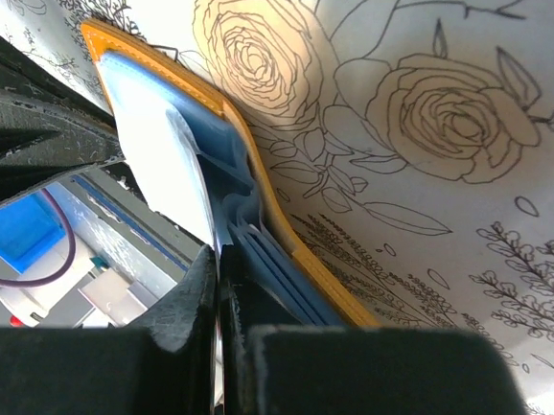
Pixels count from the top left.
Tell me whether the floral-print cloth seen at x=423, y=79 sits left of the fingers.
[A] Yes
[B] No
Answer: B
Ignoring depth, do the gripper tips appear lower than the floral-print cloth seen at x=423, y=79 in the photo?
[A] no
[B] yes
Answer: B
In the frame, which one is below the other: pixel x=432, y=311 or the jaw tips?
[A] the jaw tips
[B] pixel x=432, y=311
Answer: B
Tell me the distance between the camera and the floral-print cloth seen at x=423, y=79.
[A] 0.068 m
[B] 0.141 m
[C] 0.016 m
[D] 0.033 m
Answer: A
